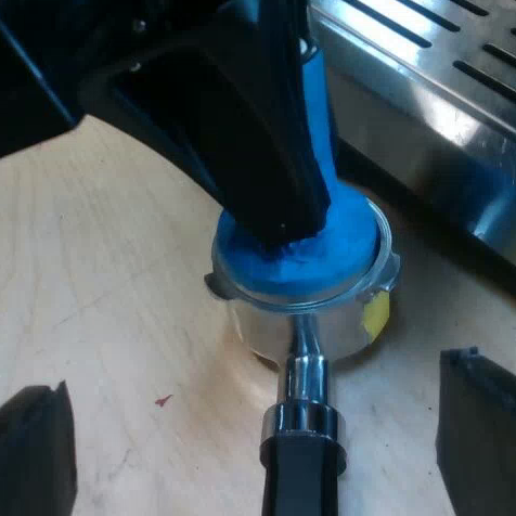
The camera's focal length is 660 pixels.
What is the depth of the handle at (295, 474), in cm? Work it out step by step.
Real span ≈ 2.0 cm
Endpoints: (267, 474), (338, 474)
Span in the image = 338 - 267 = 71 px
Distance from the camera = focal length * real span / span in the image = 660 * 2.0 / 71 = 18.6 cm
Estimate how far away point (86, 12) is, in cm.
10.9
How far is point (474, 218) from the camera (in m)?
0.231
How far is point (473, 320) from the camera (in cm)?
24.1
